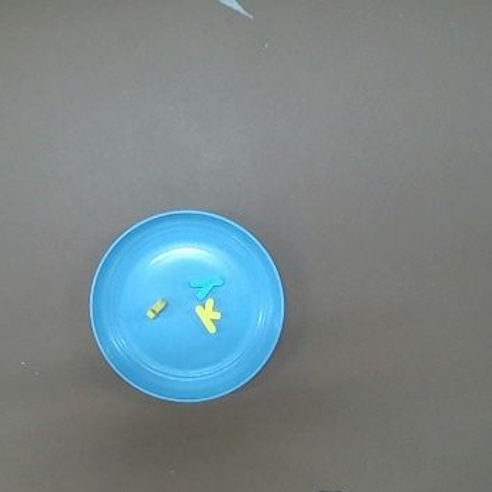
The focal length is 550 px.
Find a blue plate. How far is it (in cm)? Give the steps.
Location: (175, 257)
Opposite edges: (90, 306), (283, 306)
Apparent size = 283 - 90 = 193 px
Real size: about 19.7 cm
Depth = focal length * real size / apparent size = 550 * 19.7 / 193 = 56.1 cm
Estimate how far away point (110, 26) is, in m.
0.544
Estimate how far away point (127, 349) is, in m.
0.571
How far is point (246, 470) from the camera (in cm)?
59.9
